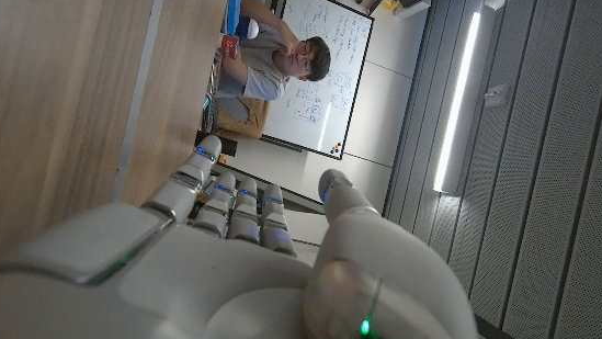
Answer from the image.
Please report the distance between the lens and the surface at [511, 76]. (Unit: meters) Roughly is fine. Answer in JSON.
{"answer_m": 1.54}
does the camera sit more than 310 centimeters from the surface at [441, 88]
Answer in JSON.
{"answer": false}
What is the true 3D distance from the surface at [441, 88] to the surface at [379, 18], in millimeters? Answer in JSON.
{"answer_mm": 874}
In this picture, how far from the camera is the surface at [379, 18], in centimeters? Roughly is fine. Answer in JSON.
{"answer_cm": 240}
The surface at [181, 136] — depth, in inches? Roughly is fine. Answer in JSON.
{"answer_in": 15}
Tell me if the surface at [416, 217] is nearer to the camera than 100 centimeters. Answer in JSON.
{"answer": false}
